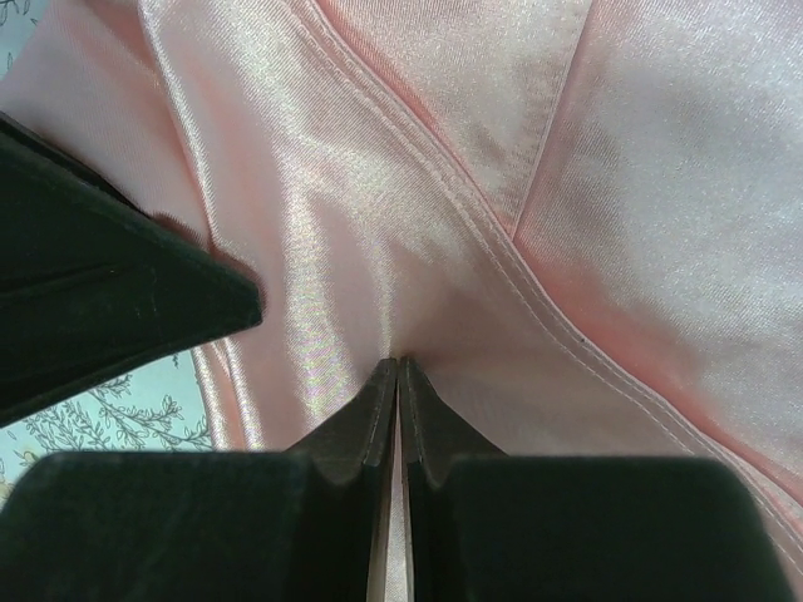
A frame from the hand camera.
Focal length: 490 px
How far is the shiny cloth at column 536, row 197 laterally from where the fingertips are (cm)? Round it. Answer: right 4
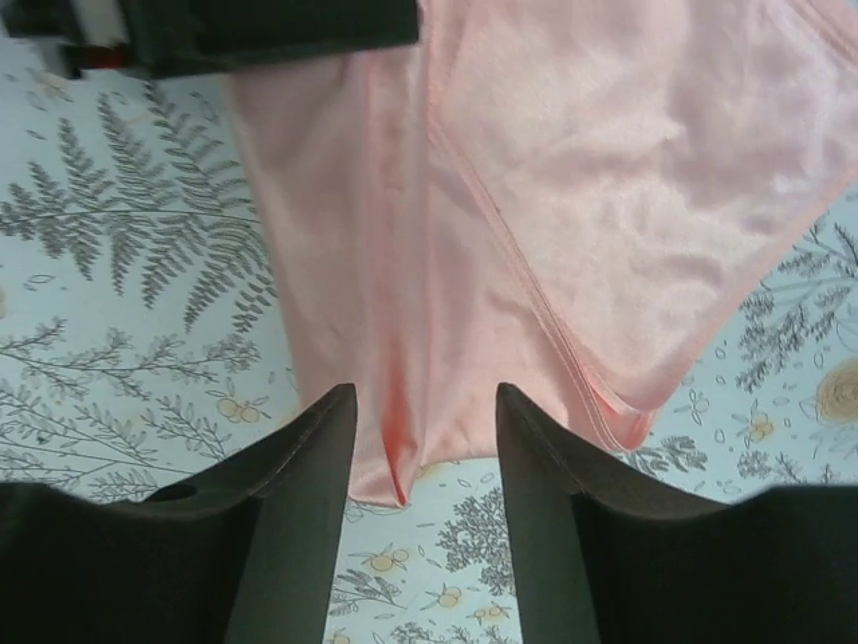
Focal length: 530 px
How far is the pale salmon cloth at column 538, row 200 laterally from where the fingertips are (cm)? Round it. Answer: right 5
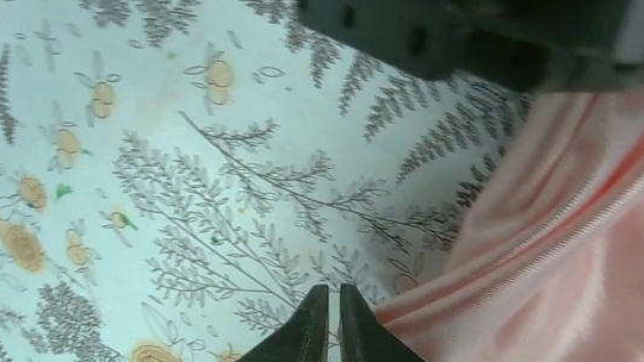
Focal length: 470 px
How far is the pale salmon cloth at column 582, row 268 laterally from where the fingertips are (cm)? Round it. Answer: right 8
